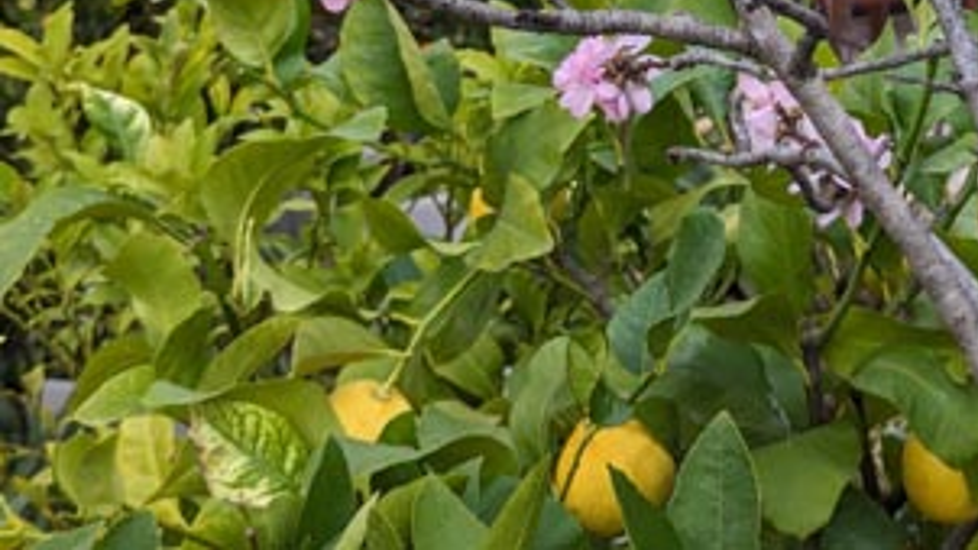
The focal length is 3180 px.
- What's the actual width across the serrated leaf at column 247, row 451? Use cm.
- roughly 5 centimeters
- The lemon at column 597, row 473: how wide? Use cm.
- roughly 6 centimeters
